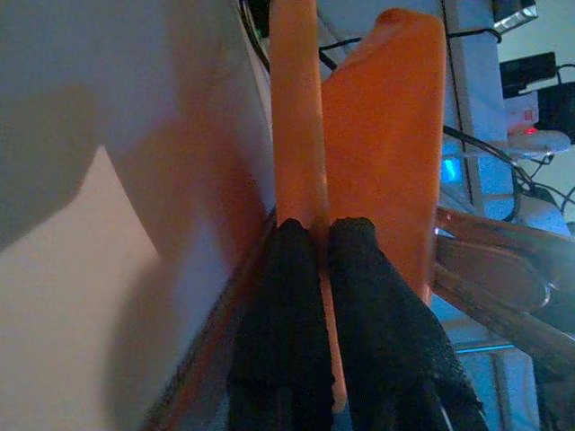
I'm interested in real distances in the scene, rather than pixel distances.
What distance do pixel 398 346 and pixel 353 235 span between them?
0.03 m

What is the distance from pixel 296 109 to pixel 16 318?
0.08 meters

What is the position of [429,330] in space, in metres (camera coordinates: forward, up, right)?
(0.061, -0.019, 0.023)

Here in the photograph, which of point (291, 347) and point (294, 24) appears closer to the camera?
point (291, 347)

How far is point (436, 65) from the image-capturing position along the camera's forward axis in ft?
0.56

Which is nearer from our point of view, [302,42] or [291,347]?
[291,347]

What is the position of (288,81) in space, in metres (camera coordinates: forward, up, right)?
(0.094, 0.035, -0.001)

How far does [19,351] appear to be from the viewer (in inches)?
2.69

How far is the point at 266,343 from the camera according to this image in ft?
0.20

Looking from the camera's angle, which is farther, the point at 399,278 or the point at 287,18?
the point at 287,18

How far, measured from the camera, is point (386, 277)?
0.07 metres

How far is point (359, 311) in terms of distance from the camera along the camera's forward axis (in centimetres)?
6.5

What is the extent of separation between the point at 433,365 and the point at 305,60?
0.248 feet

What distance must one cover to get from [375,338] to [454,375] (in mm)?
13

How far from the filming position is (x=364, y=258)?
0.07 metres

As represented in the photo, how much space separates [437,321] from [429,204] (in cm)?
10.9

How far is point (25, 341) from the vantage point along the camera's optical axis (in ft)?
0.23

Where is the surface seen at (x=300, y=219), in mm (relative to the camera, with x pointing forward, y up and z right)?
(94, -1, 2)

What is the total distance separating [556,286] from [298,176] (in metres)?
0.12

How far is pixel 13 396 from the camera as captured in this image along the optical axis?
6.7cm

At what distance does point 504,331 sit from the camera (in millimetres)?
145
